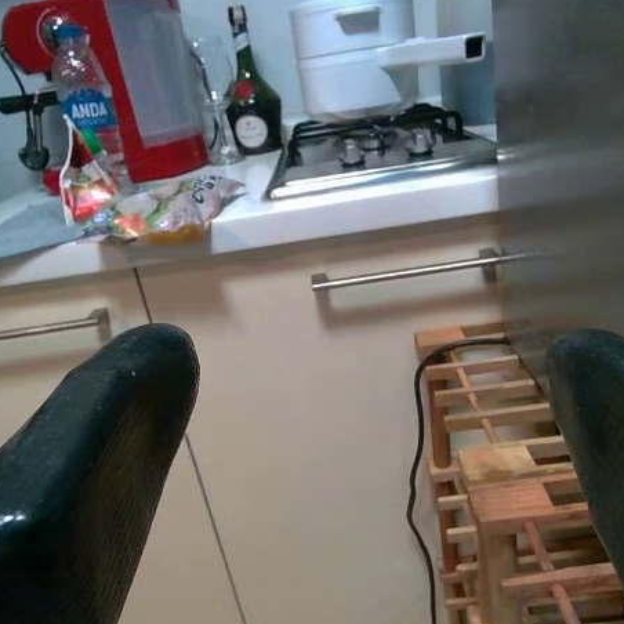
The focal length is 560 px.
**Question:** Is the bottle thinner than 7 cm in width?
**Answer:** Yes.

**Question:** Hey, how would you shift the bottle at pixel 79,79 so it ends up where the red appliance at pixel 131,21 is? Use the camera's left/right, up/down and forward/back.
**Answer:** Right by 0.3 cm / up by 15.0 cm / forward by 16.1 cm.

